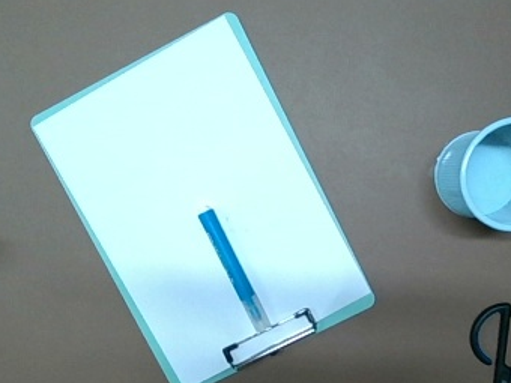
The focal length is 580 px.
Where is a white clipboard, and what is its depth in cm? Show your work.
Position in the image: (161, 152)
Endpoints: (130, 64), (274, 352)
Span in the image = √((274 − 130)² + (352 − 64)²) = 322 px
True span ≈ 30.6 cm
Depth = focal length × true span / span in the image = 580 × 30.6 / 322 = 55.1 cm
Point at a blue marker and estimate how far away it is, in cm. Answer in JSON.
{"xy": [224, 262], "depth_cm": 55.5}
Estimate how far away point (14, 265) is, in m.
0.57
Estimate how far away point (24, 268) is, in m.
0.57
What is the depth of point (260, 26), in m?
0.54
